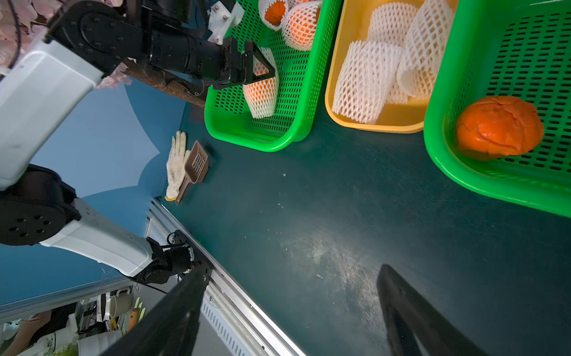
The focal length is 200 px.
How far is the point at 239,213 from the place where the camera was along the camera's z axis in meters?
0.503

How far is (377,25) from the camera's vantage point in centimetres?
29.8

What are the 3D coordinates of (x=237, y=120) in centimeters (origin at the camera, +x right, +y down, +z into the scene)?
(-11.8, -13.4, 49.0)

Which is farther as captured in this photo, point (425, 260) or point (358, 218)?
point (358, 218)

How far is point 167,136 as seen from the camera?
2.419 ft

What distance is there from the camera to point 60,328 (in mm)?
1164

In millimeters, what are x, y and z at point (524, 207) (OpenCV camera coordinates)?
(276, 32, 235)

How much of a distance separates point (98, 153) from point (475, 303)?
913mm

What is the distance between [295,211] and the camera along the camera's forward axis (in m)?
0.411

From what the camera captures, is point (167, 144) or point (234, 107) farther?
point (167, 144)

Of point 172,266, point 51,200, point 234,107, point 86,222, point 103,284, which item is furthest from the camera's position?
point 103,284

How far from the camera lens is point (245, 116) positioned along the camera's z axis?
19.62 inches

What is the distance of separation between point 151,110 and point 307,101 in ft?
2.032

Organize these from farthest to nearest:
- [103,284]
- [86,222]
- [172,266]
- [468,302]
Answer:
[103,284] → [172,266] → [86,222] → [468,302]

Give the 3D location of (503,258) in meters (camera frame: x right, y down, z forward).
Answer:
(0.257, 0.089, 0.242)

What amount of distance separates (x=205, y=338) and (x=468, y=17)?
0.741m

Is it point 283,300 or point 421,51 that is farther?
point 283,300

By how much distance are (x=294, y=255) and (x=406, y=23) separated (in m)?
0.403

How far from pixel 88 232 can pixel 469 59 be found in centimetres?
59.1

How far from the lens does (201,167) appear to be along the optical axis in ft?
1.930

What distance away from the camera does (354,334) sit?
0.330m

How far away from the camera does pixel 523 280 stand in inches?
9.15

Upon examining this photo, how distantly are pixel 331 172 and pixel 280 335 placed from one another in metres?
0.312
